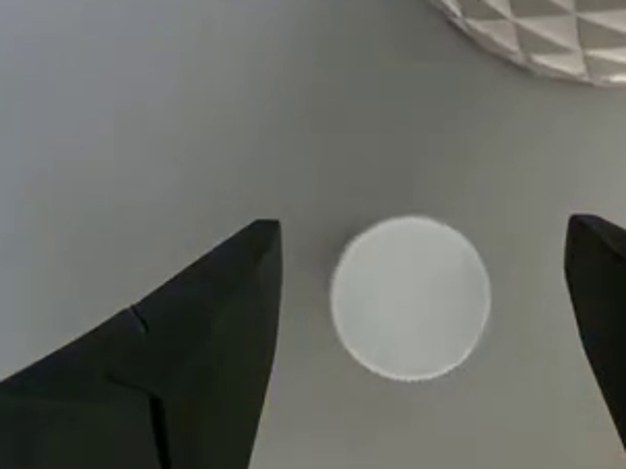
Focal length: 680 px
Question: Ignoring the half of the frame that the small bottle @ x=414, y=300 is in, which half remains to look at, left or right?
1: right 2: left
Answer: 2: left

Question: If this photo were flipped left to right, which half would the small bottle @ x=414, y=300 appear in, left or right?
1: right 2: left
Answer: 2: left

